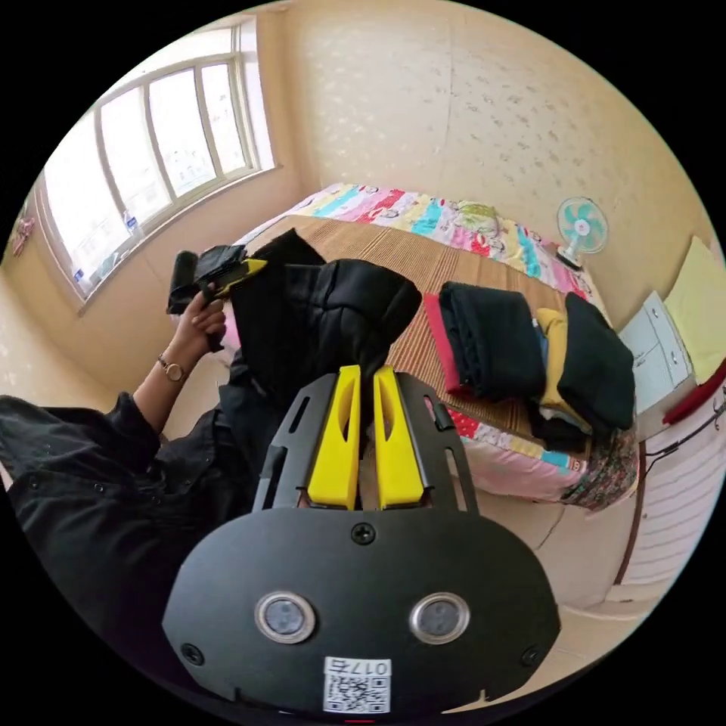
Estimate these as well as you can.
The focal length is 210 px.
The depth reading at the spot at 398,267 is seventy-three centimetres.
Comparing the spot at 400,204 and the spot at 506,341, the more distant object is the spot at 400,204.
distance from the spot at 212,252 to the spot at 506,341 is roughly one hundred eighteen centimetres
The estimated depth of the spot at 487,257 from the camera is seventy-eight centimetres.
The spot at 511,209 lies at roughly ninety-four centimetres from the camera.
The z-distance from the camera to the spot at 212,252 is seventy-five centimetres.
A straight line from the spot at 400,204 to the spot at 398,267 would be seventy-four centimetres long.
